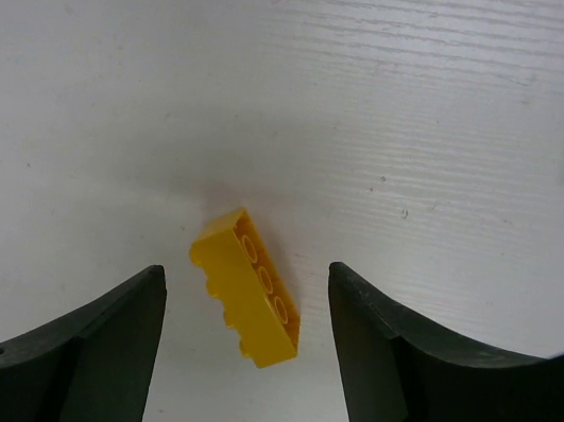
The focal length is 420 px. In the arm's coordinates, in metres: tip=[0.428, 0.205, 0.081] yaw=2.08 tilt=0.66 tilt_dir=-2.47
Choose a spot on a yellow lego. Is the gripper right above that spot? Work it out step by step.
Yellow lego: pixel (229, 251)
Spot straight below the gripper: (256, 251)
Offset right in the picture ≈ -0.009 m
Offset up in the picture ≈ 0.002 m
Picture right, in the arm's axes = (cos(yaw), sin(yaw)) = (cos(2.08), sin(2.08)) = (-0.487, 0.873)
Picture up, in the arm's axes = (-sin(yaw), cos(yaw)) = (-0.873, -0.487)
Move = offset right × picture right + offset up × picture up = -0.009 × (-0.487, 0.873) + 0.002 × (-0.873, -0.487) = (0.003, -0.009) m
New position = tip + move = (0.428, 0.205) + (0.003, -0.009) = (0.431, 0.196) m
Length of the move = √(0.003² + (-0.009)²) = 0.009 m
Lined up (within 0.02 m)? 0.009 < 0.02, so yes
